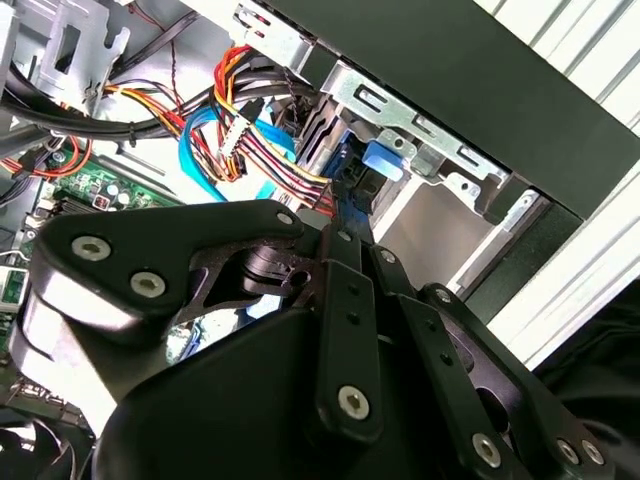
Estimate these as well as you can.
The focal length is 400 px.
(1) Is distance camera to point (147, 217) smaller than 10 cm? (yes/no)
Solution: Yes
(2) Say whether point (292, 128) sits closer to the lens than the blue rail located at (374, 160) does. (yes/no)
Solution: No
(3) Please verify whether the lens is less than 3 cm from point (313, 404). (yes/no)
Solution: No
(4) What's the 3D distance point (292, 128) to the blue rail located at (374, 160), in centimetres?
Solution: 13.1
